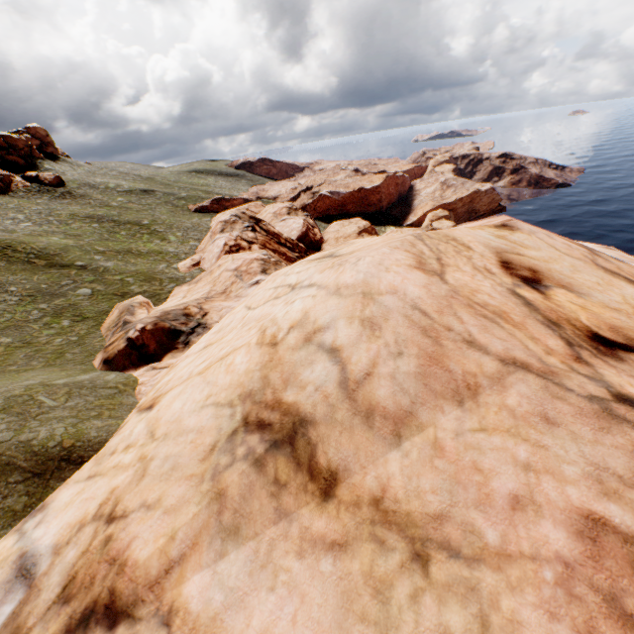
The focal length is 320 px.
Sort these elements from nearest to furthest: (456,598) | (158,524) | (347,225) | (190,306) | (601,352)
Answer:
(456,598) → (158,524) → (601,352) → (190,306) → (347,225)

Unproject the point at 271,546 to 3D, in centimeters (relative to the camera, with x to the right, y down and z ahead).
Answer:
(-40, 201, 278)

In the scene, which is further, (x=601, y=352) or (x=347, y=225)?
(x=347, y=225)

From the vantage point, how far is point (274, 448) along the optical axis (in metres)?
3.26

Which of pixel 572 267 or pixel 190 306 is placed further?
pixel 190 306

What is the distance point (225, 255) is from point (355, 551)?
1545 inches

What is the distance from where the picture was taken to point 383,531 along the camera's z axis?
2.65 meters

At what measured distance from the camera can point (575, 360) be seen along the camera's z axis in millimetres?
3744

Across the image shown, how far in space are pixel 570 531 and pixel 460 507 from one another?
2.46 feet

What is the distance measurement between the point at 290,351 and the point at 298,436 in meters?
1.24

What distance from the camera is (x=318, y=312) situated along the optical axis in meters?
4.53

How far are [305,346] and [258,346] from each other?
32.0 inches

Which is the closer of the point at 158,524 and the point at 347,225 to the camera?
the point at 158,524

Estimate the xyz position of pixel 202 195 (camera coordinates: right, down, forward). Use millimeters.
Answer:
(-27364, -29022, 75812)

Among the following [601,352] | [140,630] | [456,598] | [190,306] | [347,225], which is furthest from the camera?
[347,225]

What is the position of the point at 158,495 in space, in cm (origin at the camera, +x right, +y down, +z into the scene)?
(-169, 191, 338)

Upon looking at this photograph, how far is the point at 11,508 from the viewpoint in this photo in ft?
38.2

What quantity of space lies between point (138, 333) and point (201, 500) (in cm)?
2241

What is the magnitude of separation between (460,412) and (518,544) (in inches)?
44.9

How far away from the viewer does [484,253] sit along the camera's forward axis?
228 inches

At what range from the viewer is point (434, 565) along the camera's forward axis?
2.41 meters

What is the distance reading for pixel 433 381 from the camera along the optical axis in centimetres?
347

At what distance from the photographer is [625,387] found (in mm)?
3367
